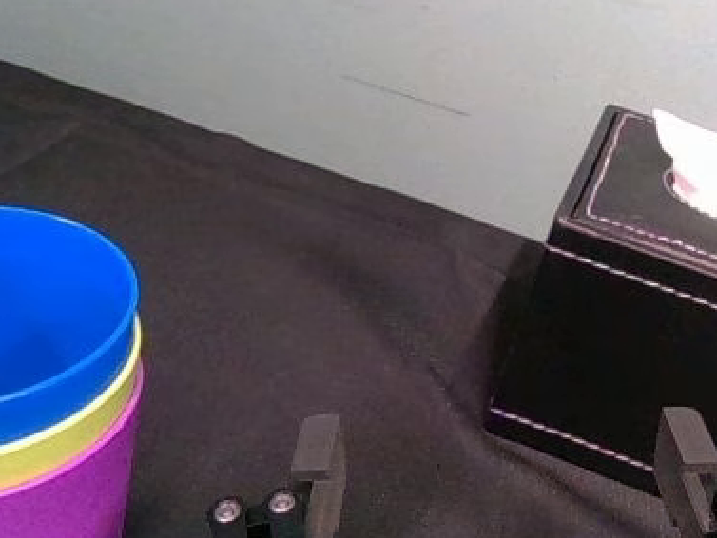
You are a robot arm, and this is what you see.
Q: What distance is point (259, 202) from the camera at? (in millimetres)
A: 394
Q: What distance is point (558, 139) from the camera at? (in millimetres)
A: 635
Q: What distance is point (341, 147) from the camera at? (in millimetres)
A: 732
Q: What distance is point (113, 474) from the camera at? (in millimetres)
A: 163
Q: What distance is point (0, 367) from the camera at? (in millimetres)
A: 192
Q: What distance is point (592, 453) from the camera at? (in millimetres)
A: 264
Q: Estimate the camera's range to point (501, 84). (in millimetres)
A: 634
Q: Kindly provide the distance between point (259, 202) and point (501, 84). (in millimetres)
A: 320
